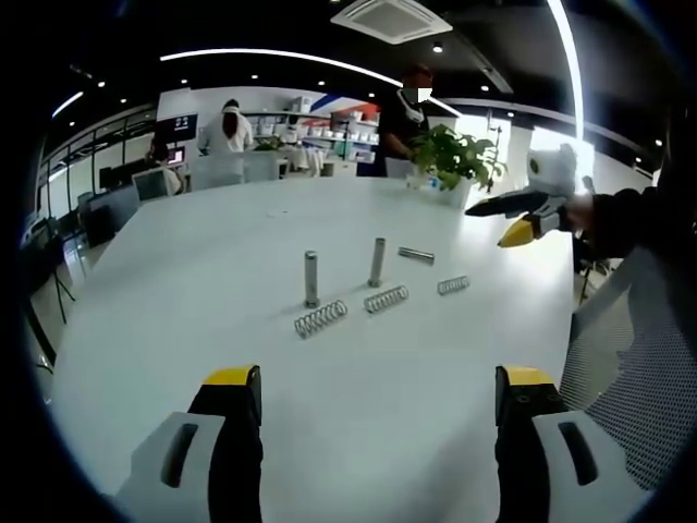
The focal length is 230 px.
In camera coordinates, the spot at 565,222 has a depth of 7.8 in.
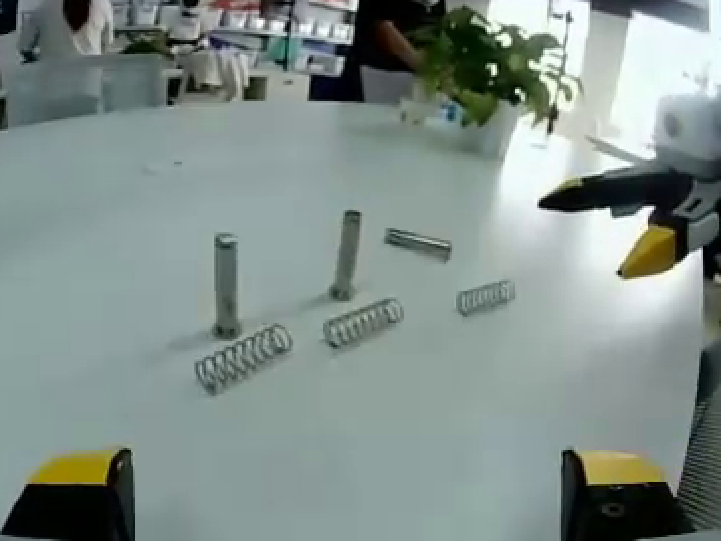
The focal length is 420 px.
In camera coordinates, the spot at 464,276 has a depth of 13.0 in.
